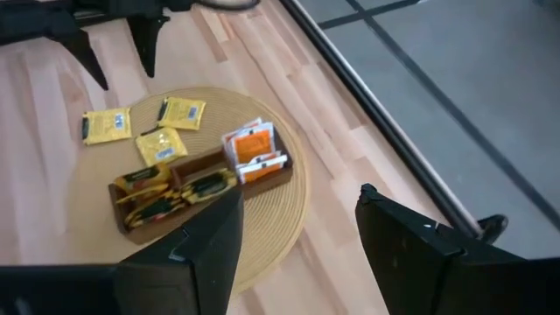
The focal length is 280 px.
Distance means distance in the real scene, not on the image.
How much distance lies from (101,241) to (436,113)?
5.852 ft

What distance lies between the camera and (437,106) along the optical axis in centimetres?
170.2

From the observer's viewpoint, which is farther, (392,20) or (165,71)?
(392,20)

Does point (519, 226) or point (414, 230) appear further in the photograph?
point (519, 226)

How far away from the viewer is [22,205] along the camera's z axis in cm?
41.4

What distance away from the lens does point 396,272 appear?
0.078 metres

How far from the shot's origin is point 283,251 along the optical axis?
0.408 metres

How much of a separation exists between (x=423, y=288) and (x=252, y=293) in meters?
0.357

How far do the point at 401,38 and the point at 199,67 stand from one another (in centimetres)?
184.6

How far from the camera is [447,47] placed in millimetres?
1958

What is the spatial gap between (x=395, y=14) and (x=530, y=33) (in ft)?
3.317

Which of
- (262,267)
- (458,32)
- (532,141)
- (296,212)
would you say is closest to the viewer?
(262,267)

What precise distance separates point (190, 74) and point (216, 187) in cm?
28.1

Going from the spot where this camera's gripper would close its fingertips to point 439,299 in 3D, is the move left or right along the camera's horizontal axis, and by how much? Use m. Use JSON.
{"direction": "right", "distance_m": 0.025}

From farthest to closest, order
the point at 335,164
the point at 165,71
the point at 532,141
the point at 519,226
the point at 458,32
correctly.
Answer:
the point at 458,32, the point at 532,141, the point at 519,226, the point at 165,71, the point at 335,164

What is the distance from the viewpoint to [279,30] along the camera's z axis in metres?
0.629

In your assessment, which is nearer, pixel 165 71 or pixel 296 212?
pixel 296 212

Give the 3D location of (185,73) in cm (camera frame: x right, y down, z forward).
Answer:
(-17.9, -15.8, 55.1)

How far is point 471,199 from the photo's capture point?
142.8cm

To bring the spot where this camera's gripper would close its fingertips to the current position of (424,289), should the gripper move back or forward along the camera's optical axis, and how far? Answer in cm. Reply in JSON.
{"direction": "back", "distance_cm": 4.3}

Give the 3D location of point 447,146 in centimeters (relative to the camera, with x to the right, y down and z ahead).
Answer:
(94.1, -5.1, 157.2)

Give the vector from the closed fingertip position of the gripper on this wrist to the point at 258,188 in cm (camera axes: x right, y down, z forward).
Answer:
(-3.9, 2.9, 30.9)

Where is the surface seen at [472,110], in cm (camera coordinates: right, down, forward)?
(117.3, -27.2, 170.8)

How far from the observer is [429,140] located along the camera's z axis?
5.187ft

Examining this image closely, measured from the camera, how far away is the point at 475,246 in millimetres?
63

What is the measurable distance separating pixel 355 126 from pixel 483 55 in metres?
2.013

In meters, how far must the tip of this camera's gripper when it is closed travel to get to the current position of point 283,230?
0.326
